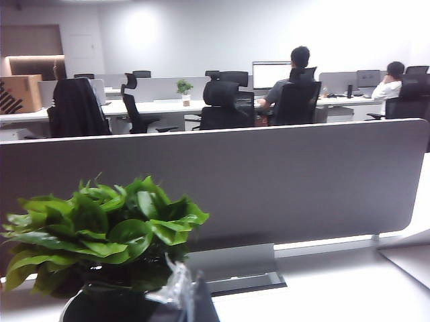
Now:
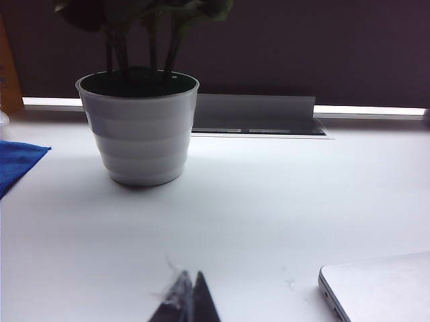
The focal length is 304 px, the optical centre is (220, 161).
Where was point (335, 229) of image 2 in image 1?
out of view
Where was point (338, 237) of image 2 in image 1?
out of view
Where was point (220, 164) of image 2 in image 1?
out of view
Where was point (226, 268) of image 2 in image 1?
out of view
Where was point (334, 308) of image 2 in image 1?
out of view
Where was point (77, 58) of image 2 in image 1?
hidden
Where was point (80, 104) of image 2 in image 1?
hidden
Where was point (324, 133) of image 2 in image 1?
[287, 283]
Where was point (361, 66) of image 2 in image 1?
[308, 211]
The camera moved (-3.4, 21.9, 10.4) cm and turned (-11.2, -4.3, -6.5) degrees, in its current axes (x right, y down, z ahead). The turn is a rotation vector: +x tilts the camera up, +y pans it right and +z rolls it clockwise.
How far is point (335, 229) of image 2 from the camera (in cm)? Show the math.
In image 1: out of view, so can't triangulate
Depth: about 37.0 cm
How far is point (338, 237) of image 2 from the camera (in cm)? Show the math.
In image 1: out of view, so can't triangulate
Depth: about 35.6 cm
